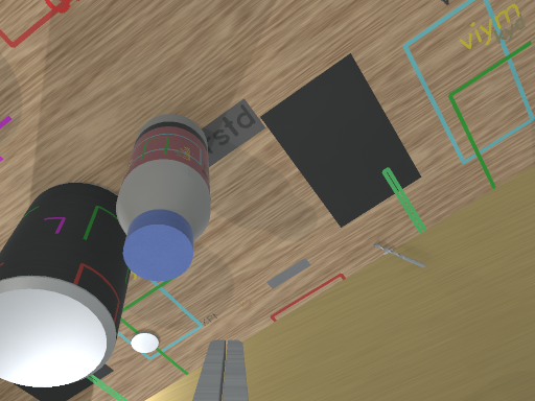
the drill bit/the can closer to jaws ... can
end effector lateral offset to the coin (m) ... 0.087 to the left
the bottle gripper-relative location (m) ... 0.034 to the left; 0.006 up; 0.086 forward
